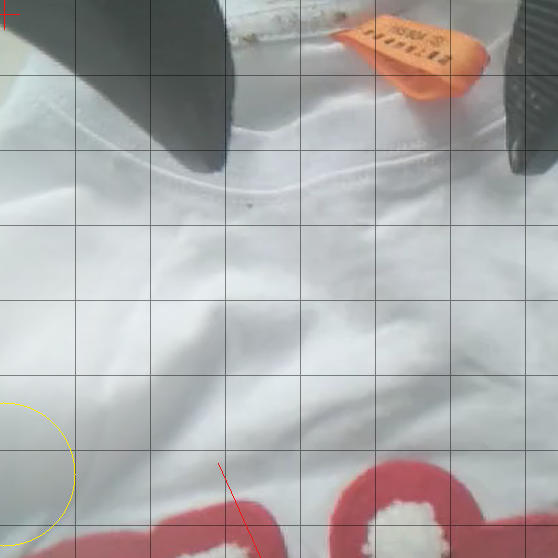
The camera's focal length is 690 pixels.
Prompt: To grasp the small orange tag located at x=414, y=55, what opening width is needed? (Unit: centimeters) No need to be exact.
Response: 2 centimeters

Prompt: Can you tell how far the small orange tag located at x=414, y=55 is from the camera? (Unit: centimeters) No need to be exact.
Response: 17 centimeters

